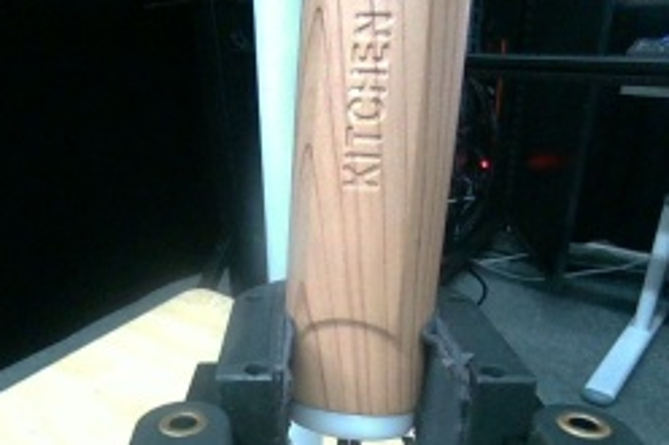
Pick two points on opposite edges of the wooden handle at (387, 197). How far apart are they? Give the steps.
Physical size ~ 2.3 cm
Edges: (296, 190), (447, 203)
Size in the image = sqrt((447 - 296)**2 + (203 - 190)**2) = 152 px
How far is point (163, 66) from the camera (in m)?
1.462
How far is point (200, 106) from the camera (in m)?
1.592
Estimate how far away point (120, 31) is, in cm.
134.6
